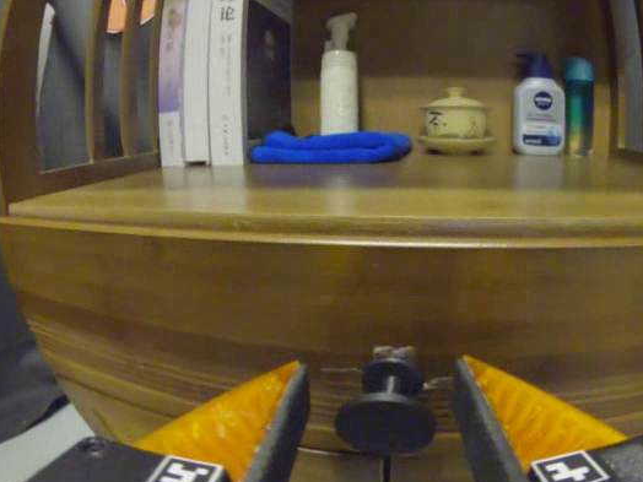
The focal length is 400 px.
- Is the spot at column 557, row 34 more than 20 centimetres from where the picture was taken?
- yes
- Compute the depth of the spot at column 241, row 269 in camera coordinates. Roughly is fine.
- 16 centimetres
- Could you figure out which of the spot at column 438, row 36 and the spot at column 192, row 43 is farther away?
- the spot at column 438, row 36
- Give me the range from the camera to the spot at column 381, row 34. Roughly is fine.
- 43 centimetres
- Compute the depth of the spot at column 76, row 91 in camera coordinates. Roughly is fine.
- 84 centimetres
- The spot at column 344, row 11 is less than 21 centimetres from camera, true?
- no
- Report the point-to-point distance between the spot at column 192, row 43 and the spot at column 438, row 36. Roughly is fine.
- 30 centimetres
